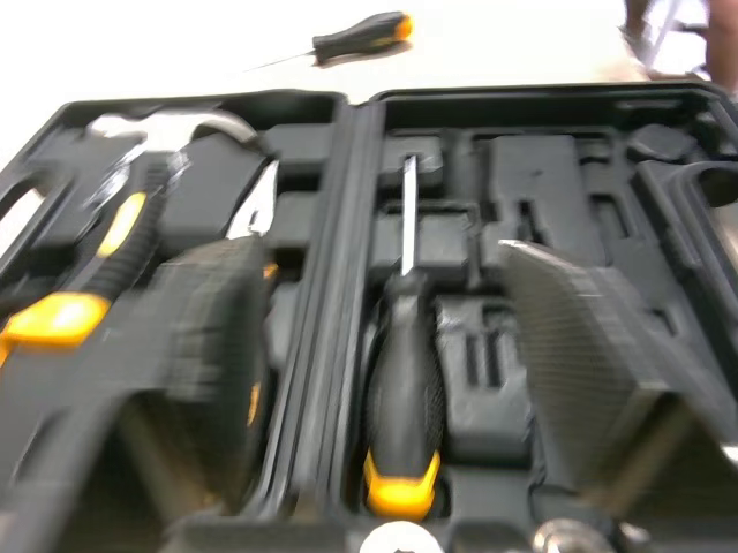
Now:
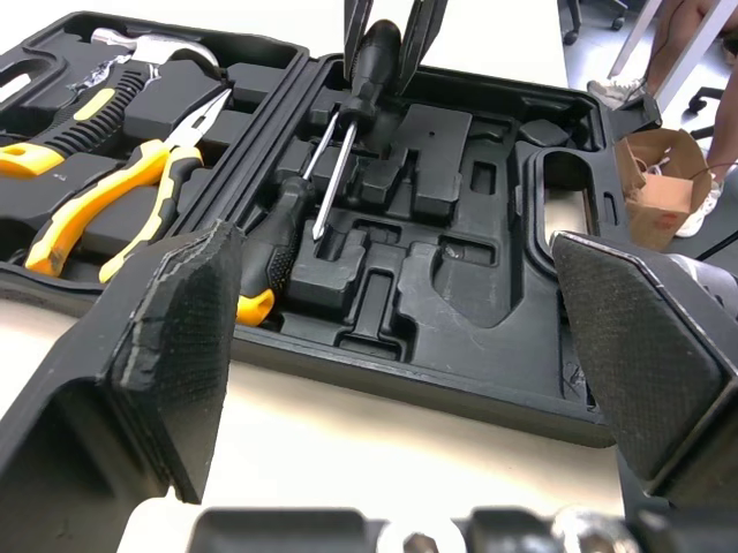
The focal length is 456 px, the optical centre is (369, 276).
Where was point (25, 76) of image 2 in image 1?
[31, 196]
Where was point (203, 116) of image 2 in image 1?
[256, 210]
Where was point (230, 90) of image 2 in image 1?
[276, 165]
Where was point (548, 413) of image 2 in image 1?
out of view
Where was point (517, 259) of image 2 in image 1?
[716, 329]
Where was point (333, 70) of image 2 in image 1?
[389, 113]
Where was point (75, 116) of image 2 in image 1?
[107, 242]
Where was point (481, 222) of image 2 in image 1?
[638, 281]
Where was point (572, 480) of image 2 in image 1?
out of view
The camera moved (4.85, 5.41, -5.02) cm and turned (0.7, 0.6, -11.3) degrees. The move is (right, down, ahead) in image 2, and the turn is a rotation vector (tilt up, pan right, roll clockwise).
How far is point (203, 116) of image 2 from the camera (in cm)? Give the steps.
Match in image 1: (256, 210)
Lens distortion: small
Without the rotation = (256, 210) rotated by (-0.7, -0.6, 11.3) degrees = (266, 194)
Parallax in y = 194 - 116 = 78 px
Pixels from centre = 194 - 276 = -82 px
Depth = (focal length · move down - pixels from centre · move ahead) / parallax = (456 · 5.41 - (-82) · (-5.02)) / 78 = (2466.96 - 411.64) / 78 = 2055.32 / 78 = 26.4 cm
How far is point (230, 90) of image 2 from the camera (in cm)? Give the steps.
Match in image 1: (276, 165)
Lens distortion: small
Without the rotation = (276, 165) rotated by (-0.7, -0.6, 11.3) degrees = (294, 154)
Parallax in x = 294 - 230 = 64 px
Pixels from centre = 294 - 369 = -75 px
Depth = (focal length · move right - pixels from centre · move ahead) / parallax = (456 · 4.85 - (-75) · (-5.02)) / 64 = (2211.6 - 376.5) / 64 = 1835.1 / 64 = 28.7 cm
